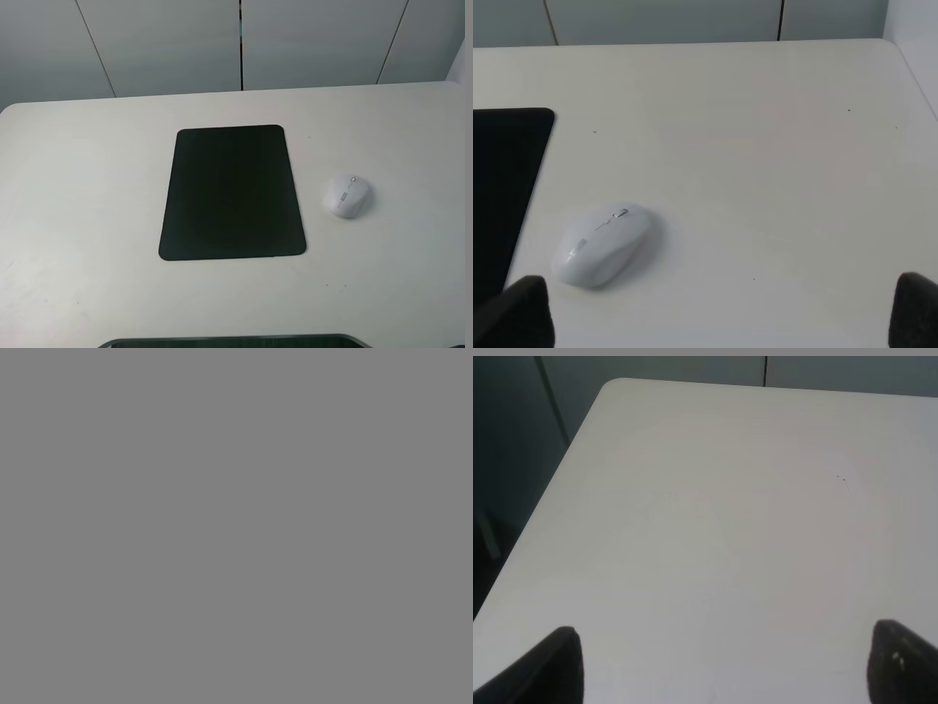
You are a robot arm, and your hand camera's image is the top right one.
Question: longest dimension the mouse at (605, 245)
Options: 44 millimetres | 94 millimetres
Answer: 94 millimetres

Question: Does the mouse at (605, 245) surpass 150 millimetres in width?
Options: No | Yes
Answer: No

